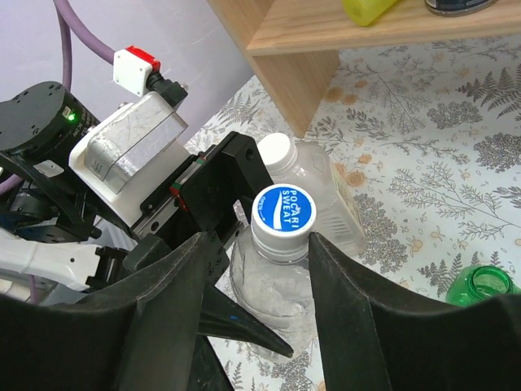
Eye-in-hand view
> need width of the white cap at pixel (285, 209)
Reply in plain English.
2.7cm
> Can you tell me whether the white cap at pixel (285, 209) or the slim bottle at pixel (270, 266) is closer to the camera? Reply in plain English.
The nearer one is the white cap.
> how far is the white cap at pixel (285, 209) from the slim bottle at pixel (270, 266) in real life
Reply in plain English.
They're about 4.0cm apart.
